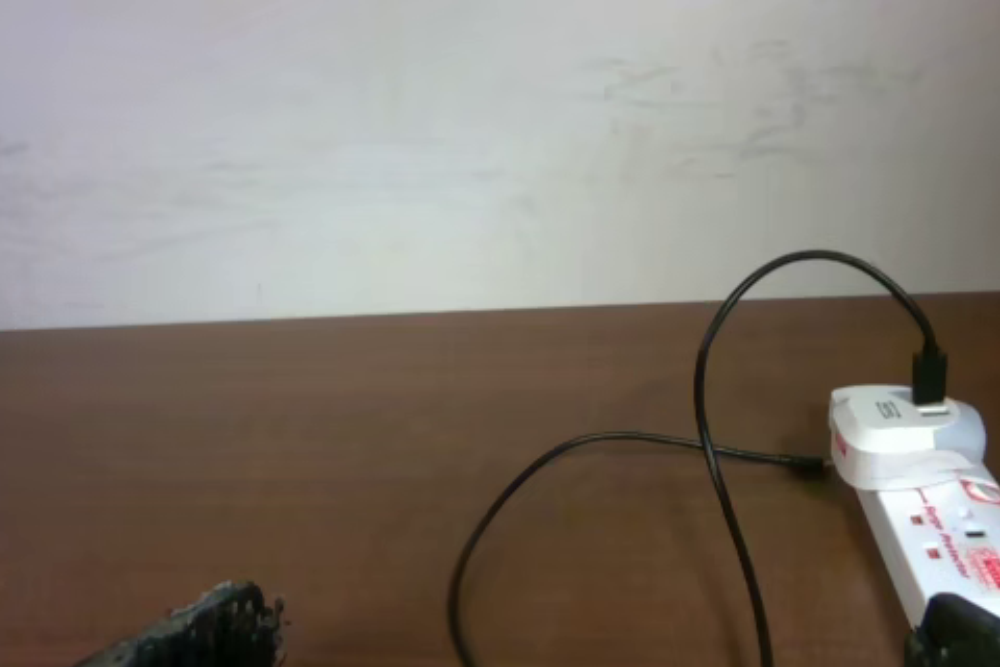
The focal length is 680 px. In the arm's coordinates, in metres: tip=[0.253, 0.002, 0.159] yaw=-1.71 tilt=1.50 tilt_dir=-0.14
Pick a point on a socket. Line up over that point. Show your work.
Socket: pixel (969, 542)
Where the gripper would land: below the picture
Error right in the picture ≈ 0.156 m
Error up in the picture ≈ 0.162 m
Picture right, in the arm's axes = (cos(yaw), sin(yaw)) = (cos(-1.71), sin(-1.71)) = (-0.139, -0.990)
Picture up, in the arm's axes = (-sin(yaw), cos(yaw)) = (0.990, -0.139)
Move = error right * picture right + error up * picture up = 0.156 * (-0.139, -0.990) + 0.162 * (0.990, -0.139) = (0.139, -0.177) m
Goal = tip + move = (0.253, 0.002) + (0.139, -0.177) = (0.392, -0.175) m
Length of the move = sqrt(0.139^2 + (-0.177)^2) = 0.225 m
Lined up already (within 0.02 m)? 0.225 >= 0.02, so no
